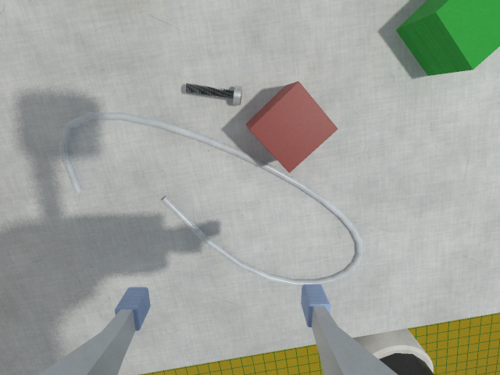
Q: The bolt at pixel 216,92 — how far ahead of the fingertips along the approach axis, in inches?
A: 4.7
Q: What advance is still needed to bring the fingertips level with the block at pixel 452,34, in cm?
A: 8.7
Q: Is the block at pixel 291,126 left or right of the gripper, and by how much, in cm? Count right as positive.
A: 4.3
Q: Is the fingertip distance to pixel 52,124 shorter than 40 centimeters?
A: Yes.
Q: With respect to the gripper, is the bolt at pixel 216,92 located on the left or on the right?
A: left
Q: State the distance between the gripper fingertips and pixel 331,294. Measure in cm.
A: 19.7
